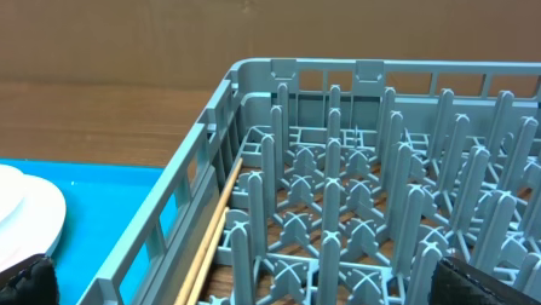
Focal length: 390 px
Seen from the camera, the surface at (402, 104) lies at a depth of 445 millimeters.
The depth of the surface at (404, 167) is 306 millimeters.
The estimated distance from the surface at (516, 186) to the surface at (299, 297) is 233 millimeters.
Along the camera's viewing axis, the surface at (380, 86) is 440 millimeters out.
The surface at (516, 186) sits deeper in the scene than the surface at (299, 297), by 90 millimeters.
